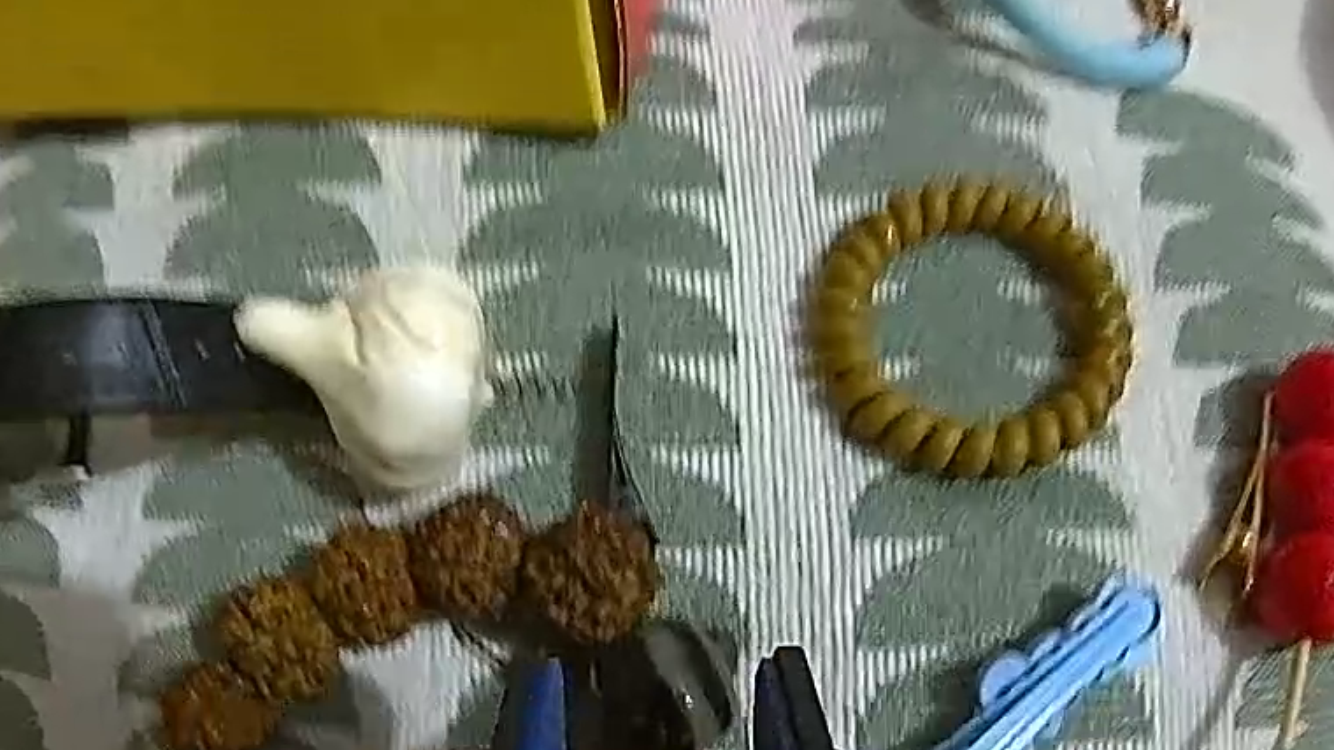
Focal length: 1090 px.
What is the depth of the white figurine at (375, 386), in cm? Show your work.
Actual size ≈ 3.5 cm
Endpoints: (349, 280), (404, 498)
Size in the image = √((404 - 349)² + (498 - 280)²) = 225 px
Distance from the camera = focal length × actual size / size in the image = 1090 × 3.5 / 225 = 17.0 cm
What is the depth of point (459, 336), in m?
0.16
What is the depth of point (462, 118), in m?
0.20
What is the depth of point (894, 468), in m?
0.17
